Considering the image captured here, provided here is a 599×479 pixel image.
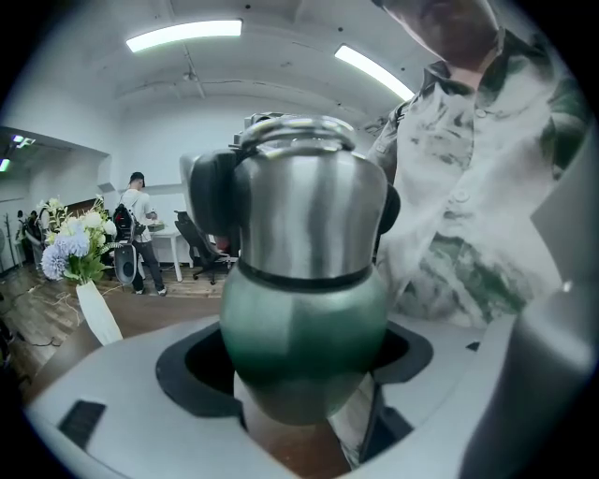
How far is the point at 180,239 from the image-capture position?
2029mm

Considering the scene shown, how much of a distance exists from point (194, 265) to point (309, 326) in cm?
291.8

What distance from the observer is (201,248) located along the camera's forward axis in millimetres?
1696

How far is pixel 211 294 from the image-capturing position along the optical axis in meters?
1.694

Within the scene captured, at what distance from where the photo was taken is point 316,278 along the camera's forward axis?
0.236ft

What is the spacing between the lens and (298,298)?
6.8 centimetres

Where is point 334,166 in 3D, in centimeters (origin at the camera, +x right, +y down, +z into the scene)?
(1.7, -3.6, 6.2)

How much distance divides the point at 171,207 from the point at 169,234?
60.8cm

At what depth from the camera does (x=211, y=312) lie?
1.390ft

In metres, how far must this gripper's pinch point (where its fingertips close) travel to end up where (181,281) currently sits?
2.627

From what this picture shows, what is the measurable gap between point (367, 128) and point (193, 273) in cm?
472.4

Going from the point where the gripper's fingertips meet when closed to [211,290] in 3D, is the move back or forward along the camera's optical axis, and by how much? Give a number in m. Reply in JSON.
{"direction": "forward", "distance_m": 1.664}

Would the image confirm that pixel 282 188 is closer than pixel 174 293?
Yes

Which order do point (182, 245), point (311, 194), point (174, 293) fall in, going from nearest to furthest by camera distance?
point (311, 194) < point (174, 293) < point (182, 245)

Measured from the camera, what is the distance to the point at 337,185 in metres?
0.064

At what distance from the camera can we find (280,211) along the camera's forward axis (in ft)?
0.222

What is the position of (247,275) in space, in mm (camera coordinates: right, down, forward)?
(-31, 20, 81)

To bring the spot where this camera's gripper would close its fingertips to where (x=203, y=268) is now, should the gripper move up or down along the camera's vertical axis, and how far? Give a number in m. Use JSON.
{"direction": "down", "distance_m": 0.408}

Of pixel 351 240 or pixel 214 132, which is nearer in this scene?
pixel 351 240

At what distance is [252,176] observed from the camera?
0.066 m

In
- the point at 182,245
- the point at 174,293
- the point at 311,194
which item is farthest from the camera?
the point at 182,245

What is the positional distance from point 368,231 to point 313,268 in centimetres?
4.0

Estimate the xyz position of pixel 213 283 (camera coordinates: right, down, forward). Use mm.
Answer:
(-1299, 638, 1940)

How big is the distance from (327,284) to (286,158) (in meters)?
0.067

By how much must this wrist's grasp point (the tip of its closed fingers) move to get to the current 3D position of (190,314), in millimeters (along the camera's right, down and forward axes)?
(-386, 204, 281)

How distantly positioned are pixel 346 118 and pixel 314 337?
12.224ft

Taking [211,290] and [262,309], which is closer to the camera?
[262,309]
